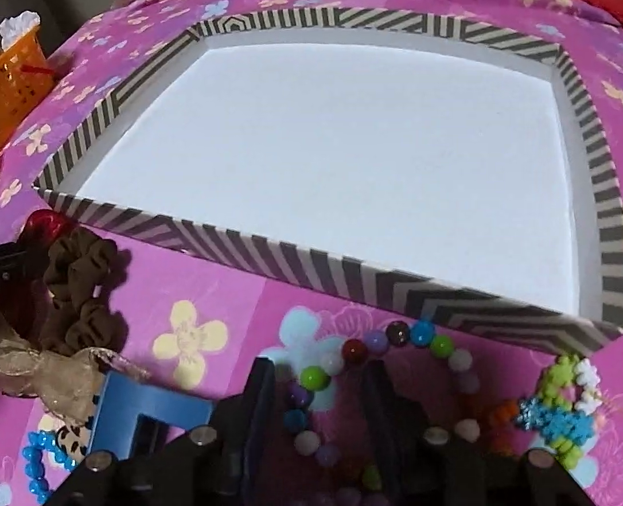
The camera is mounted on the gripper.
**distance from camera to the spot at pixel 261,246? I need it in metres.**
0.124

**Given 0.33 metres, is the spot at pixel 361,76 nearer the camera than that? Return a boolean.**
True

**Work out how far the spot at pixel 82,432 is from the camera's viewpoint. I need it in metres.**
0.099

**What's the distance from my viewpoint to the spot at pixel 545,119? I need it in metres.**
0.183

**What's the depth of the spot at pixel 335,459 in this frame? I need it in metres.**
0.107

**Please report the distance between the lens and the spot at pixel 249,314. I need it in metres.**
0.147

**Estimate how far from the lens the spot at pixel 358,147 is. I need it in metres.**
0.189

